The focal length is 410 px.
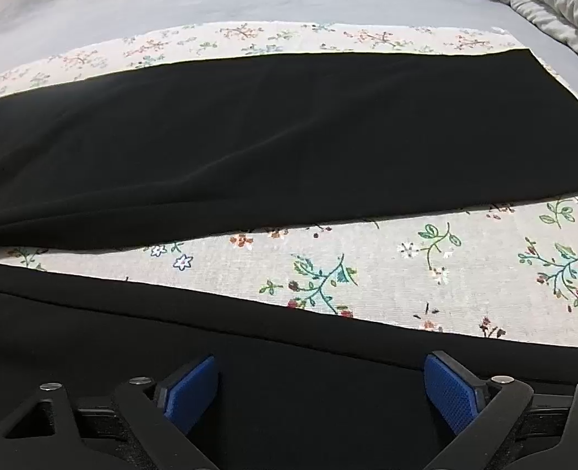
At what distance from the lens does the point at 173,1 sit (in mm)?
645

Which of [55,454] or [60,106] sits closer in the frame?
[55,454]

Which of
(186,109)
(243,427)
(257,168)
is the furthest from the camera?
(186,109)

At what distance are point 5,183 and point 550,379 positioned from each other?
1.132 feet

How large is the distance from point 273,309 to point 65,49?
58.1 centimetres

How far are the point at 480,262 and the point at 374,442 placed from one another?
0.099 meters

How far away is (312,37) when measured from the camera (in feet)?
1.363

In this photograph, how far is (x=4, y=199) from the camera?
0.768ft

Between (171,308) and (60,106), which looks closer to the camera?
(171,308)

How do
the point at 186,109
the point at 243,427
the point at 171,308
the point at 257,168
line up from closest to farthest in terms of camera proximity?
the point at 243,427 → the point at 171,308 → the point at 257,168 → the point at 186,109

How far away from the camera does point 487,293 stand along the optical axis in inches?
6.43

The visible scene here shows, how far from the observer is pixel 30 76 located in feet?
1.412

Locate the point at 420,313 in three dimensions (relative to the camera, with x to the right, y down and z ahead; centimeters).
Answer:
(5.3, 3.2, 15.9)

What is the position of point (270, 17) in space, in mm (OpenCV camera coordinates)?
(-29, -288, 494)

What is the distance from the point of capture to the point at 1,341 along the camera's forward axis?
6.12 inches

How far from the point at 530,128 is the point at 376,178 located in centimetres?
13.4

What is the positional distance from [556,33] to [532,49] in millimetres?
105

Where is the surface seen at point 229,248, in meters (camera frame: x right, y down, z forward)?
(-0.028, 0.006, 0.192)

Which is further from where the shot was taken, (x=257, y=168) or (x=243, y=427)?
(x=257, y=168)

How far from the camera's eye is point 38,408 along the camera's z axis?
0.077 metres

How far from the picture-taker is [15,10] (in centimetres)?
101.3

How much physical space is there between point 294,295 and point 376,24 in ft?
1.348

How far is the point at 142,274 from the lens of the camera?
7.27 inches
